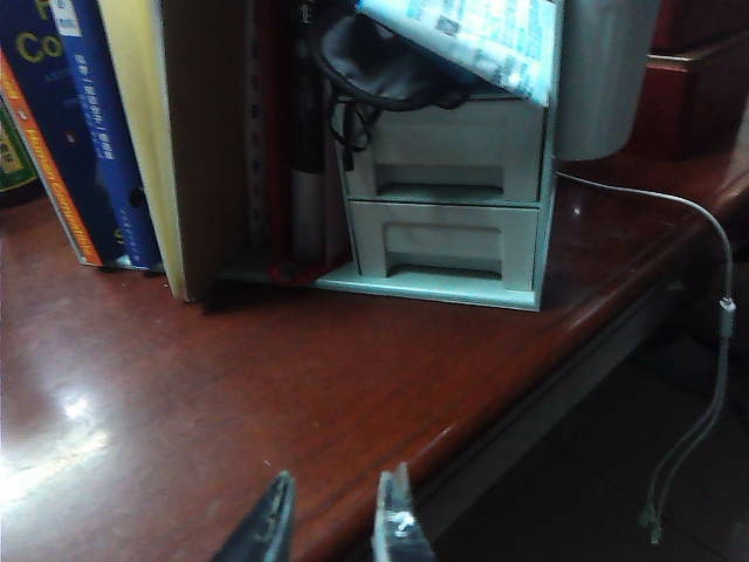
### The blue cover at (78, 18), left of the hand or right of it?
left

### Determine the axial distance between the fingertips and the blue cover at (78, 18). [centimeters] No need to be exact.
27

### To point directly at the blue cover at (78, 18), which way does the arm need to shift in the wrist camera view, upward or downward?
up

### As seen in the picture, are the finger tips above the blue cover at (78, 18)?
no

